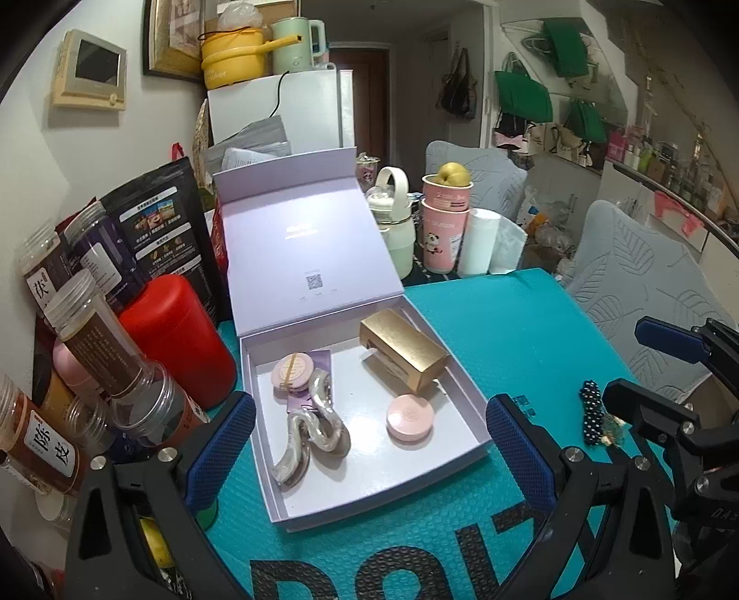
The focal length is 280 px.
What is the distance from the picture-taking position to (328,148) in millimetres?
895

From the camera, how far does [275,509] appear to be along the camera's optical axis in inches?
7.43

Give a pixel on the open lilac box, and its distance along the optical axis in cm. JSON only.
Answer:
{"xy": [467, 399], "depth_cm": 28.1}

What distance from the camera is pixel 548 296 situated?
17.68 inches

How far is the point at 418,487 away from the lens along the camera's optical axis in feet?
0.753

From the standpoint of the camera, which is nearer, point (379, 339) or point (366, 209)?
point (379, 339)

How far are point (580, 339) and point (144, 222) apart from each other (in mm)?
657

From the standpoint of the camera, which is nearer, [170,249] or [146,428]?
[146,428]

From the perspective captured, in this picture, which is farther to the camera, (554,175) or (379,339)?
(554,175)

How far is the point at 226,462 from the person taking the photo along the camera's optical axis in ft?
0.255

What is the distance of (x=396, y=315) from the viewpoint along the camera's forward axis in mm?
340

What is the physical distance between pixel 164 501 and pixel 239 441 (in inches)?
1.83

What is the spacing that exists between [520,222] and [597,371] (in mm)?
1915

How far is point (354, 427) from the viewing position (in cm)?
29.2

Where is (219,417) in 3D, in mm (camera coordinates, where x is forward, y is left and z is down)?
(85, 52, 37)

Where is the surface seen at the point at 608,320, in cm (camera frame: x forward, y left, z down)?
(41.8, -48.4, 1.5)

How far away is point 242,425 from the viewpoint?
0.094 metres

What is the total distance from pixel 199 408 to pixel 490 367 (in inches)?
14.22
